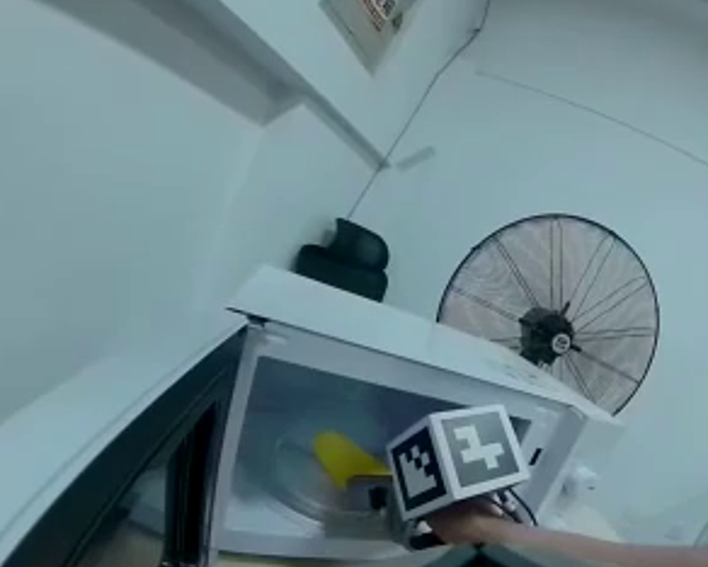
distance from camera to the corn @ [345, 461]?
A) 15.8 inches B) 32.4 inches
A)
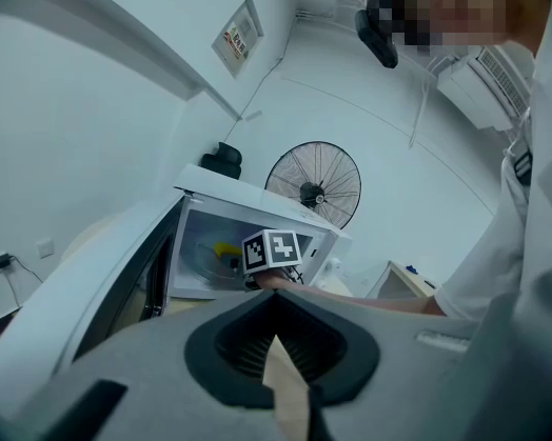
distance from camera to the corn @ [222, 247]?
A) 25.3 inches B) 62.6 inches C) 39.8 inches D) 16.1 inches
D)
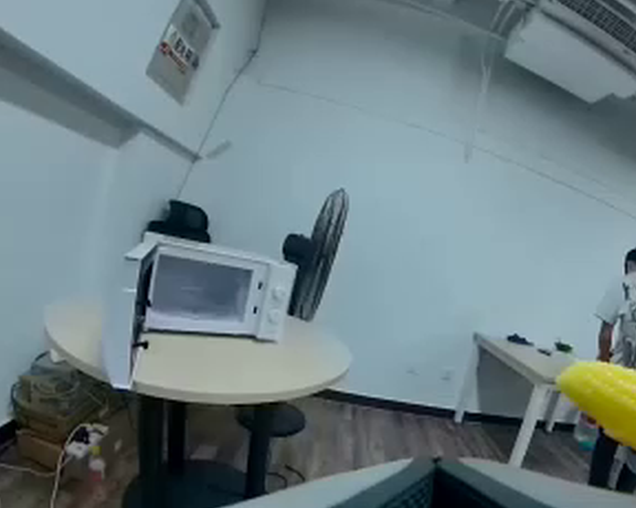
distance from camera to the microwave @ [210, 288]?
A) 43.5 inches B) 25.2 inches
A)
